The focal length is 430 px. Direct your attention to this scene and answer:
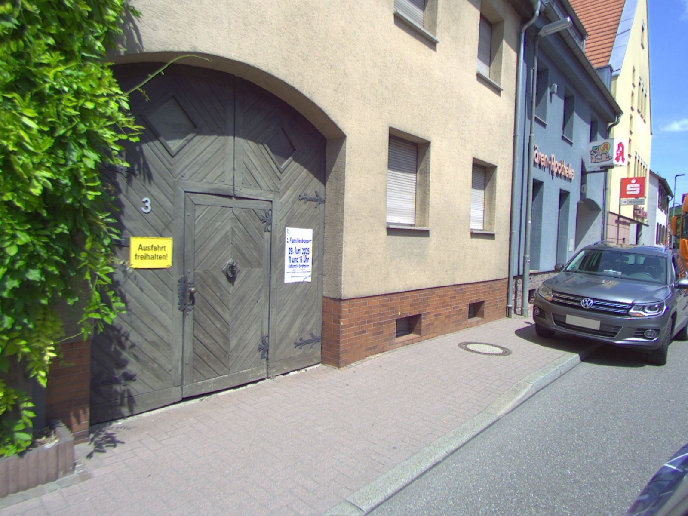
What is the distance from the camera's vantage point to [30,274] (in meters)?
2.32

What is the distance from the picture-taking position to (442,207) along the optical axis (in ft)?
21.9

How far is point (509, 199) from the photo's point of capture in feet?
28.5

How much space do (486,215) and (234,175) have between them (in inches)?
228

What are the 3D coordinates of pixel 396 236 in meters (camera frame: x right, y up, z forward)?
(0.70, 0.28, 5.77)

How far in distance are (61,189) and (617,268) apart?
304 inches

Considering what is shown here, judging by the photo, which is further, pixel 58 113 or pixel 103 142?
pixel 103 142

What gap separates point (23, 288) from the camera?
93.7 inches

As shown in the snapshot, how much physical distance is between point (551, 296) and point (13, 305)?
680cm

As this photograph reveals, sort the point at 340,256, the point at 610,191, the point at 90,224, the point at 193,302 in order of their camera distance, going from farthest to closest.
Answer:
the point at 610,191 > the point at 340,256 > the point at 193,302 > the point at 90,224

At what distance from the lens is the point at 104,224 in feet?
10.8

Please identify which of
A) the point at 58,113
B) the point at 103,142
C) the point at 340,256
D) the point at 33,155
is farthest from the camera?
the point at 340,256

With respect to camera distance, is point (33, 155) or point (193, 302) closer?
point (33, 155)

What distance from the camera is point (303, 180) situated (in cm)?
481

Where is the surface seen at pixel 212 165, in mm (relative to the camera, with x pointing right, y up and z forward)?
(-1218, 823, 3926)

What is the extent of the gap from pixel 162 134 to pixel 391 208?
3.34 metres

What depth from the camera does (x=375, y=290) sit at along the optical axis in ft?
17.9

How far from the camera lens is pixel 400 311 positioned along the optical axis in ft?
19.4

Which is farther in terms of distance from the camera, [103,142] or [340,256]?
[340,256]

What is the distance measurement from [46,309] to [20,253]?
1.42 feet

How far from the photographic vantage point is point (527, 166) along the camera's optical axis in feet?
30.6

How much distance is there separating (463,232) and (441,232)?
2.38 feet

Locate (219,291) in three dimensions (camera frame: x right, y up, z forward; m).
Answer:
(-1.20, -0.31, 4.08)
